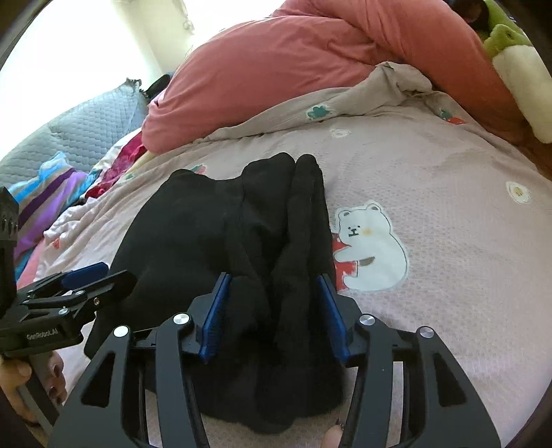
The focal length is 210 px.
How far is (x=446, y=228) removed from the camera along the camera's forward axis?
0.130 meters

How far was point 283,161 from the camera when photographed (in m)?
0.188

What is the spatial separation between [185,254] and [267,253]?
62 mm

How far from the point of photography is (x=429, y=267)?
118 millimetres

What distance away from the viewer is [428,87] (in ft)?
0.775

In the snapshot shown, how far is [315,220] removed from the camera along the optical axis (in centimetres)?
14.9

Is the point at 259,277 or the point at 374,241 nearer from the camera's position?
the point at 259,277

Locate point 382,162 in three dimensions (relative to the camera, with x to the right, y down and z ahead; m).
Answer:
(0.126, -0.075, 0.217)

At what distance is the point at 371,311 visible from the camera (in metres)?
0.116

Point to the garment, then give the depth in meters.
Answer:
(242, 241), 0.127 meters

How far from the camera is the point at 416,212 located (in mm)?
154

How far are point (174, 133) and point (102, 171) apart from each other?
590mm

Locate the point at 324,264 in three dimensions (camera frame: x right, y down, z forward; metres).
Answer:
(0.031, 0.024, 0.130)

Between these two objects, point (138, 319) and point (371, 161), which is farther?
point (371, 161)

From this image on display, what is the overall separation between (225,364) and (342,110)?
15.25 inches

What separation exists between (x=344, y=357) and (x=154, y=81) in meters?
2.942

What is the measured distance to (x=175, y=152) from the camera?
512 millimetres

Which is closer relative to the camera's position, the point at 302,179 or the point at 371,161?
the point at 302,179
